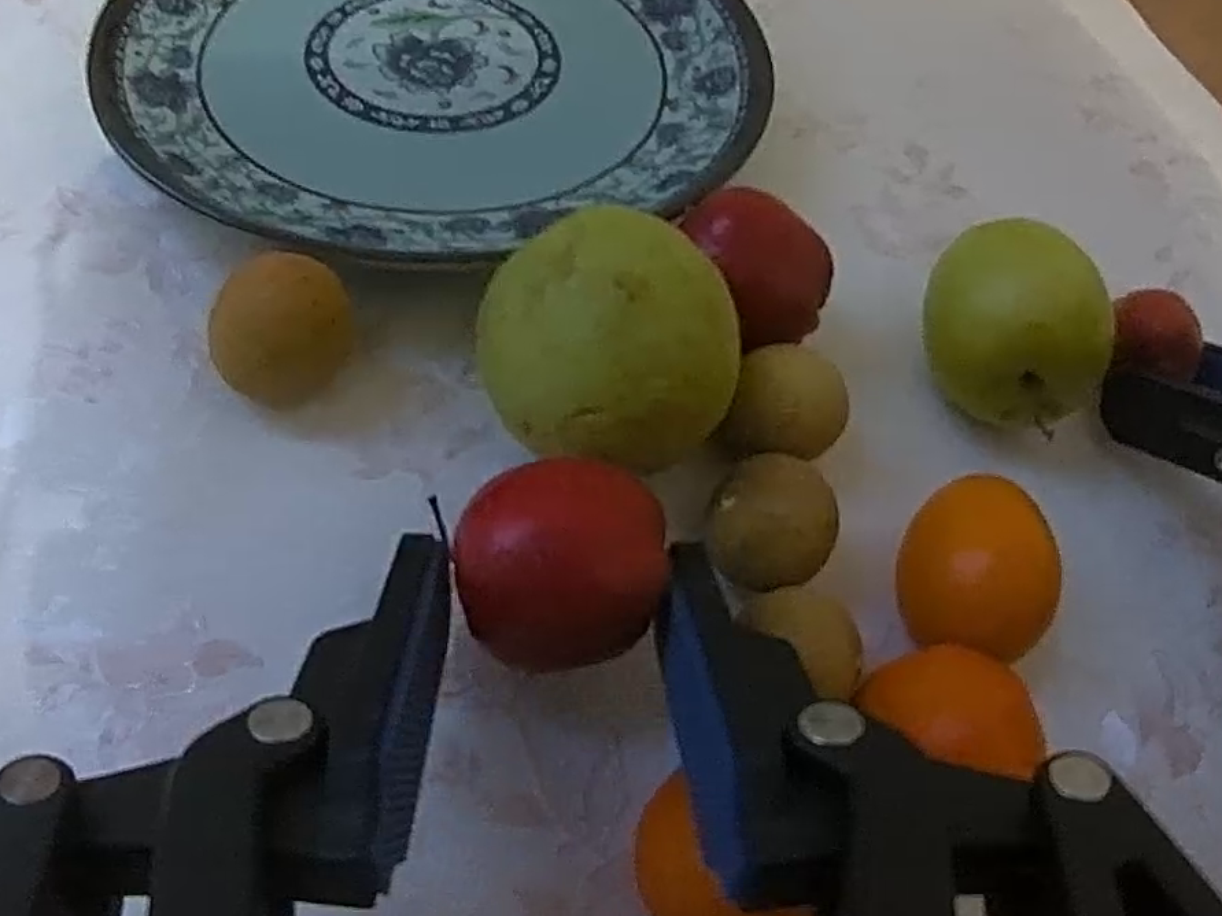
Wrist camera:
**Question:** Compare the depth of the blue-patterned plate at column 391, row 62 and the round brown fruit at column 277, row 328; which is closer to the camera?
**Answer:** the round brown fruit

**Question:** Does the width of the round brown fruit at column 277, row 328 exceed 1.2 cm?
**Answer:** yes

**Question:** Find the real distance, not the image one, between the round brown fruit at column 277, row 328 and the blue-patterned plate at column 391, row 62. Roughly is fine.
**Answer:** around 10 cm

